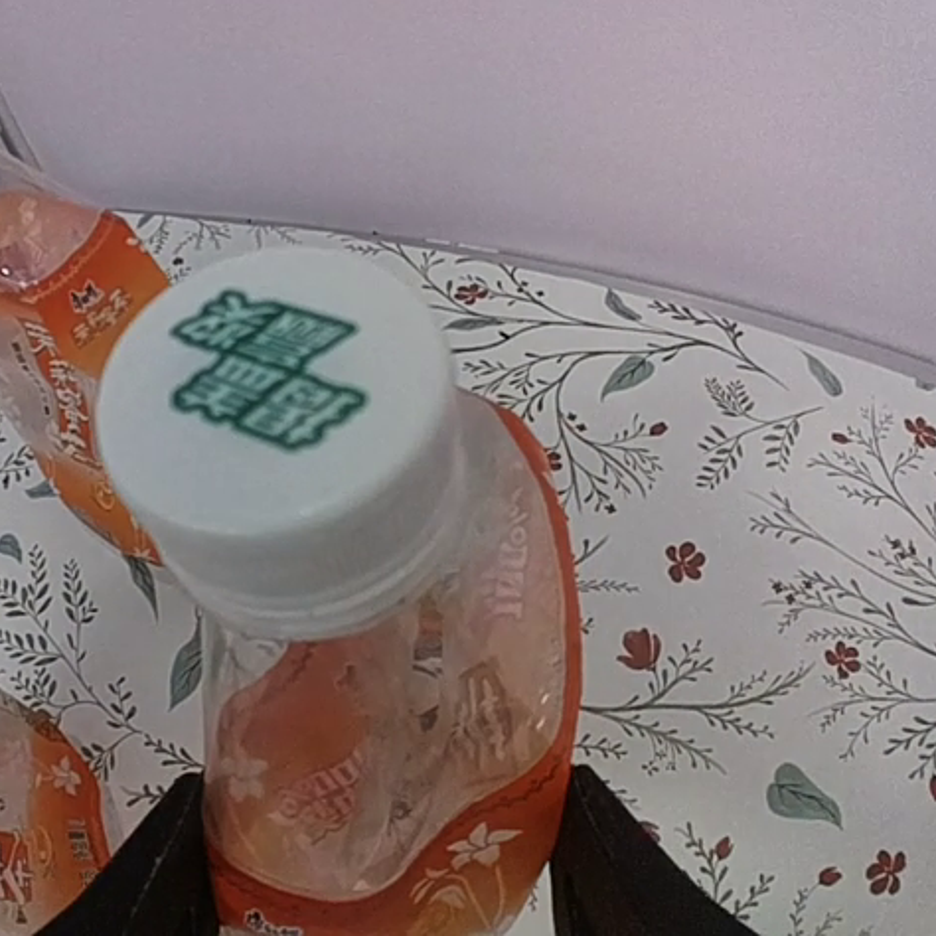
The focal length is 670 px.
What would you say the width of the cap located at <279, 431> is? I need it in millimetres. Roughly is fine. roughly 32 millimeters
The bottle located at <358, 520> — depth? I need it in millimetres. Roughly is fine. It's roughly 57 millimeters from the lens.
